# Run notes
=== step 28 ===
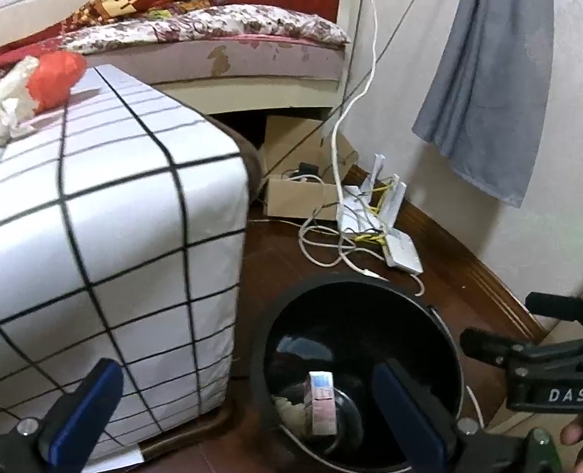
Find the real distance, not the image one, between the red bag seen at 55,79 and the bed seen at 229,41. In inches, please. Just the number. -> 22.4
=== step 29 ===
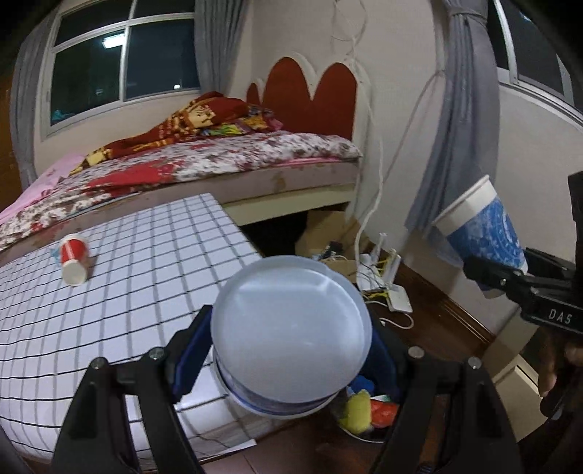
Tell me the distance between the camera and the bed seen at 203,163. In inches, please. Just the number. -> 24.5
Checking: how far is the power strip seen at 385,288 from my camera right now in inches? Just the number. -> 33.4
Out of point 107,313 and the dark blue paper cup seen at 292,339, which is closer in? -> dark blue paper cup seen at 292,339
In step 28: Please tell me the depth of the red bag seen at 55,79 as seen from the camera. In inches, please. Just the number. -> 6.7
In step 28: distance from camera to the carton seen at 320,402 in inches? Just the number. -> 16.4
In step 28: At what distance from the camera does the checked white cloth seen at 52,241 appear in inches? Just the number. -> 3.4
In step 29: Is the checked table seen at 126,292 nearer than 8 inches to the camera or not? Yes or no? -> no
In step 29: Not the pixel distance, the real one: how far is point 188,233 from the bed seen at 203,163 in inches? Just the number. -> 12.7
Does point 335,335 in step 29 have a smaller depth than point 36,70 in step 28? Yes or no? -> yes
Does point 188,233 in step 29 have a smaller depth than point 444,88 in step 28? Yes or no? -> yes
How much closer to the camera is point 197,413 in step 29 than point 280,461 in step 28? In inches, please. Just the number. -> 8.8
